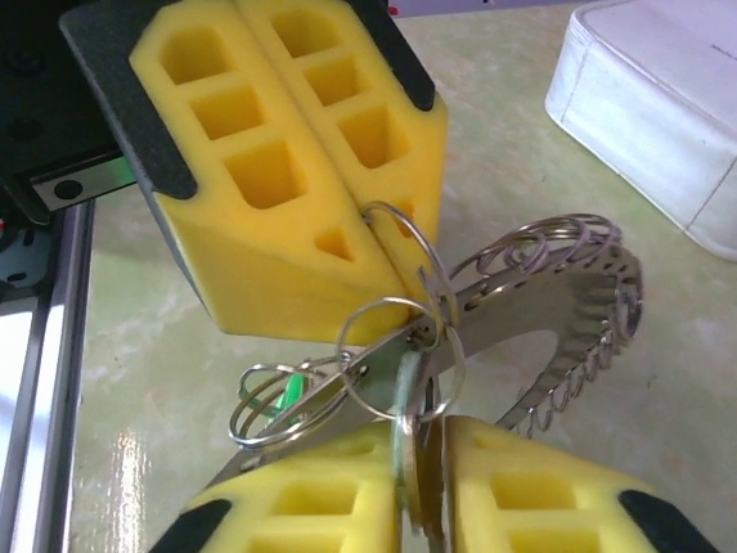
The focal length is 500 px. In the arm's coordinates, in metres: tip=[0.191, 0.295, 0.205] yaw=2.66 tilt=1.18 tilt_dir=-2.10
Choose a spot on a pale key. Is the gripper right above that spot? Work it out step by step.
Pale key: pixel (408, 419)
Where the gripper would land: (424, 441)
Error right in the picture ~ -0.004 m
Error up in the picture ~ -0.005 m (measured parallel to the ground, though from here the point appears above the landing spot)
Picture right, in the arm's axes = (cos(yaw), sin(yaw)) = (cos(2.66), sin(2.66)) = (-0.886, 0.463)
Picture up, in the arm's axes = (-sin(yaw), cos(yaw)) = (-0.463, -0.886)
Move = error right * picture right + error up * picture up = -0.004 * (-0.886, 0.463) + (-0.005) * (-0.463, -0.886) = (0.006, 0.003) m
New position = tip + move = (0.191, 0.295) + (0.006, 0.003) = (0.197, 0.298) m
Distance to move = sqrt(0.006**2 + 0.003**2) = 0.007 m
Lined up (within 0.02 m)? 0.007 < 0.02, so yes
